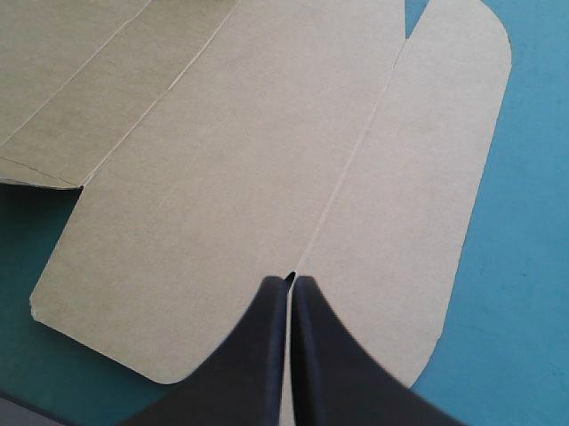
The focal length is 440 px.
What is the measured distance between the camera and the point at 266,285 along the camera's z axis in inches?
4.42

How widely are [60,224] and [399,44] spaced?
0.343 meters

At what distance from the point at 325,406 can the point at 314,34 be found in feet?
1.402

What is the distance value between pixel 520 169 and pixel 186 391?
1.155ft

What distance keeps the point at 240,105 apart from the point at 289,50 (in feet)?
0.283

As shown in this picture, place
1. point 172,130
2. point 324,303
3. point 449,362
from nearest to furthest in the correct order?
point 324,303 → point 449,362 → point 172,130

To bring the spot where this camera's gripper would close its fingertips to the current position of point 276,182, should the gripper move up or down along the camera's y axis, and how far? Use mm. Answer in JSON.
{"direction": "up", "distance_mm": 40}

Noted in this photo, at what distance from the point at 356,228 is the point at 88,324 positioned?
0.193 meters

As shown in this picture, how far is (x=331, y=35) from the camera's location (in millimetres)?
443

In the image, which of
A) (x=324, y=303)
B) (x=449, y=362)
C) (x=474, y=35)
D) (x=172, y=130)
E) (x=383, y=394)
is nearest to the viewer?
(x=383, y=394)

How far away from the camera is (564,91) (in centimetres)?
39.6

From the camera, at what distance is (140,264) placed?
310mm

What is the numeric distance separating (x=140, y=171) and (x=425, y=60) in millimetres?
281

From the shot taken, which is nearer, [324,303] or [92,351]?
[324,303]

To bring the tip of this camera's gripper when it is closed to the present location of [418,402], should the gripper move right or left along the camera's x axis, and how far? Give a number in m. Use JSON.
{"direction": "right", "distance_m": 0.019}

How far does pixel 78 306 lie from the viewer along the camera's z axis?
0.294 m

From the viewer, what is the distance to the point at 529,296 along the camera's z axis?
0.969ft

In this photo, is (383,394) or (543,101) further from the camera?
(543,101)

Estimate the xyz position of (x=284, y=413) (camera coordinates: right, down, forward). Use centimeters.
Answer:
(0.1, 12.8, 25.6)

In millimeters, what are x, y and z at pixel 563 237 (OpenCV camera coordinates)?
(201, 32, 319)

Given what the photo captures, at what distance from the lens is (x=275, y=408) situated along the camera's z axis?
0.064 metres

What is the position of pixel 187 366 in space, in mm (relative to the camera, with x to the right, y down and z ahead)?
(-59, 108, 274)

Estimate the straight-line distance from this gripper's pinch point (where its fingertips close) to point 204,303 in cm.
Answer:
18.6

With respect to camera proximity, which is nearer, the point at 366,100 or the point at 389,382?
the point at 389,382

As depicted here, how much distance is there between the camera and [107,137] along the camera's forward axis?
373 mm

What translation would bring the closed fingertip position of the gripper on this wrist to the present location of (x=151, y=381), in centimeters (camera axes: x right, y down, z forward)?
(-8.1, 8.3, 14.8)

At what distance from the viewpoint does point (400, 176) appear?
13.78 inches
